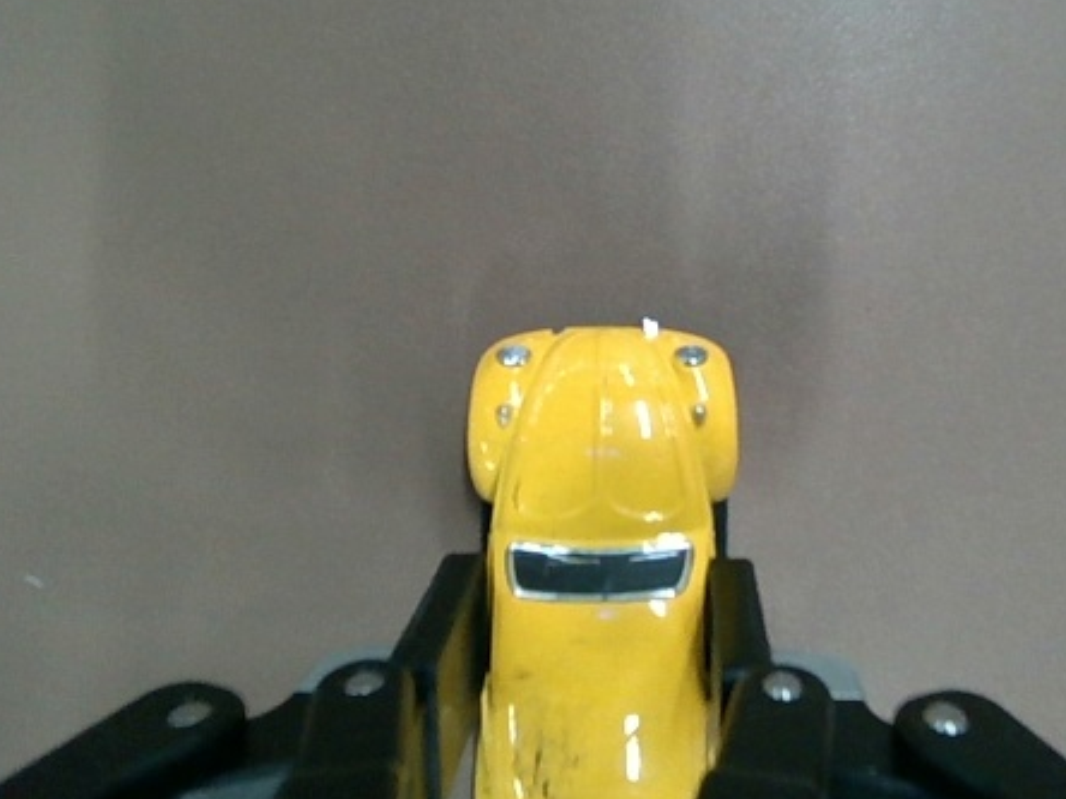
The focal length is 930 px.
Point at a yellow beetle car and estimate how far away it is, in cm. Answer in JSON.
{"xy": [601, 430], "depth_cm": 14.8}
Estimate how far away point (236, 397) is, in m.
0.179
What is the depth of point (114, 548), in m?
0.178
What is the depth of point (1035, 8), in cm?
18.5
